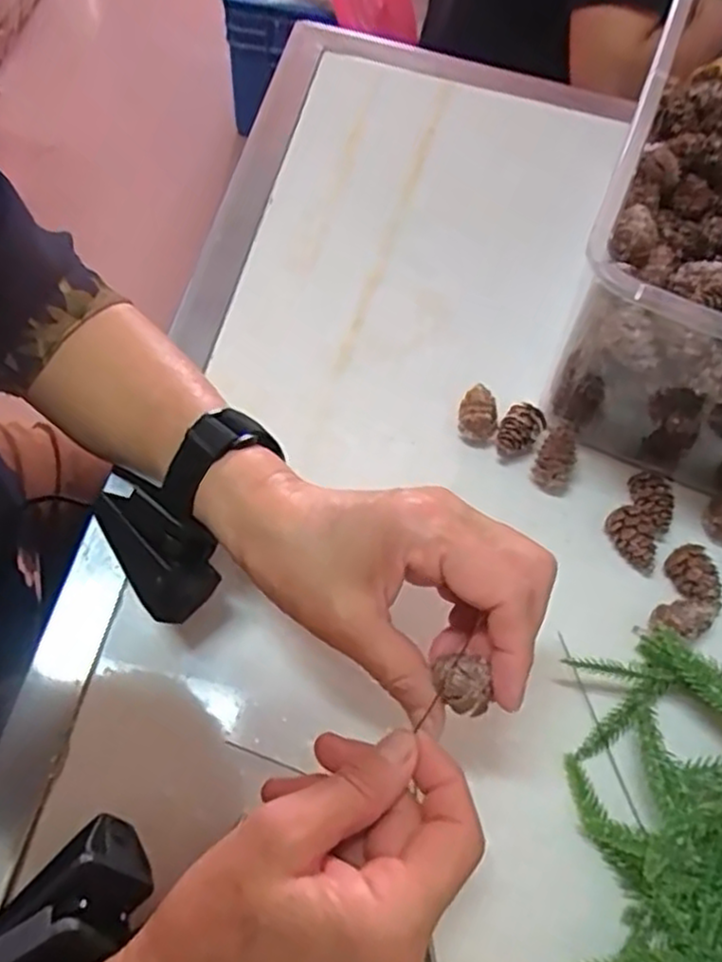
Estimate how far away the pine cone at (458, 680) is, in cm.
27.1
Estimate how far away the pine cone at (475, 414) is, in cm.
42.3
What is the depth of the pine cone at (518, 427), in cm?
42.2
